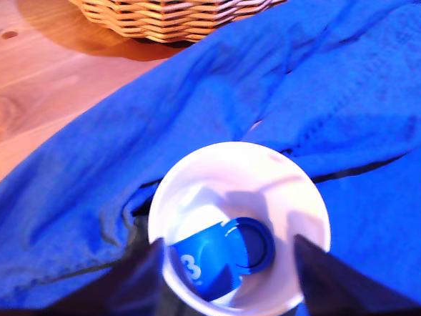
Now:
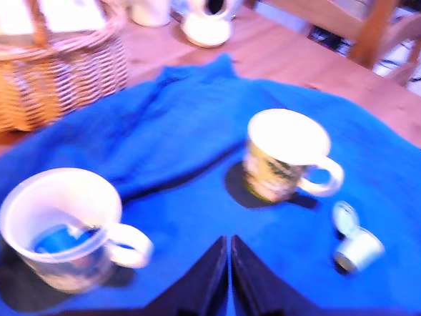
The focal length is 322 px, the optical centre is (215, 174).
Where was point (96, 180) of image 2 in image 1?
[290, 170]
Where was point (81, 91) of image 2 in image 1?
out of view
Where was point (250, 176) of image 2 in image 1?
out of view
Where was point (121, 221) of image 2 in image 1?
hidden
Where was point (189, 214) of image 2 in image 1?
[377, 221]
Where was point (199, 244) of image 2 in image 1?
[392, 277]
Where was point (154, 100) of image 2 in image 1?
[339, 19]
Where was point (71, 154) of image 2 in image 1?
[216, 91]
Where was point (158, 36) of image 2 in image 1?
out of view
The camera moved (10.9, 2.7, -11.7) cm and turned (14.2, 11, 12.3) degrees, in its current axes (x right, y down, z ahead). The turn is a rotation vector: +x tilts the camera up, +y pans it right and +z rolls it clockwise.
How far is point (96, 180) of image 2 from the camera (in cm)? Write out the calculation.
In image 1: (290, 170)
Lens distortion: small
Without the rotation = (290, 170) rotated by (-14.2, -11, -12.3) degrees = (234, 240)
Parallax in x = 234 - 96 = 138 px
Pixels from centre = 234 - 215 = 19 px
Depth = (focal length * move right - pixels from centre * move ahead) / parallax = (322 * 10.9 - 19 * (-11.7)) / 138 = (3509.8 - (-222.3)) / 138 = 3732.1 / 138 = 27.0 cm
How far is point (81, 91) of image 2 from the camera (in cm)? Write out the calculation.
In image 1: out of view, so can't triangulate
Depth ~ 37.5 cm
